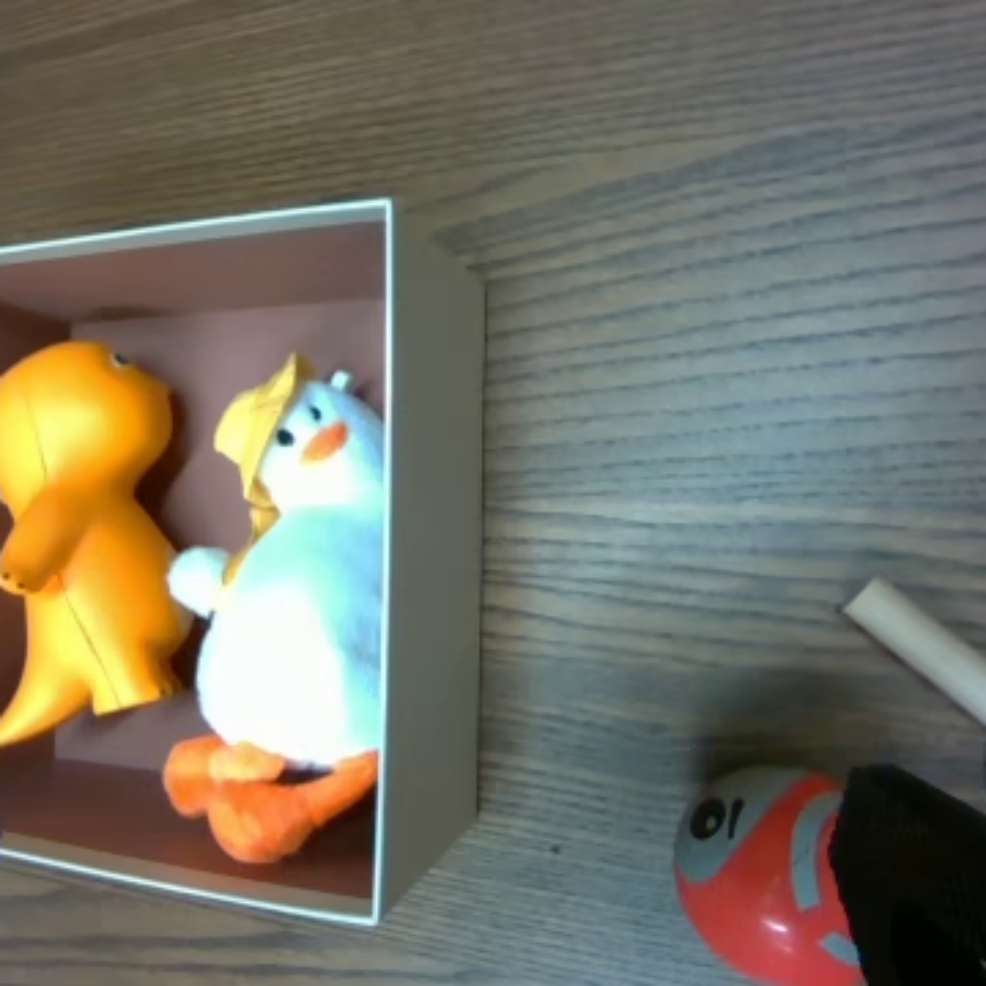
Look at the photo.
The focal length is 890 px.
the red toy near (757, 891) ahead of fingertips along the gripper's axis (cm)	9.0
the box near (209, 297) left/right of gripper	left
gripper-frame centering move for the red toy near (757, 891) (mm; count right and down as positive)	+90, +115
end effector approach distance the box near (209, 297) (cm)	26.5
